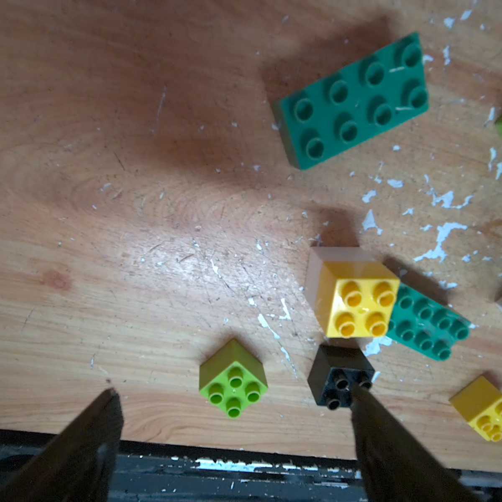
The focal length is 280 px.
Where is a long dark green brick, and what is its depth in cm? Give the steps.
Location: (427, 323)
Opposite edges: (412, 349), (438, 303)
Apparent size = sqrt((438 - 412)^2 + (349 - 303)^2) = 53 px
Physical size ≈ 3.2 cm
Distance from the camera = focal length * physical size / apparent size = 280 * 3.2 / 53 = 16.9 cm
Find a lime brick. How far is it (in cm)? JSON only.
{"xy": [233, 382], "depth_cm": 17.0}
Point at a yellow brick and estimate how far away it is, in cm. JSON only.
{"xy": [354, 304], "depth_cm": 13.5}
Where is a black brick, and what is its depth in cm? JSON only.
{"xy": [339, 377], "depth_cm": 17.7}
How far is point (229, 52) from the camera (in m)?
0.131
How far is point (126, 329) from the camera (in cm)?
17.5
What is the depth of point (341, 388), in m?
0.178
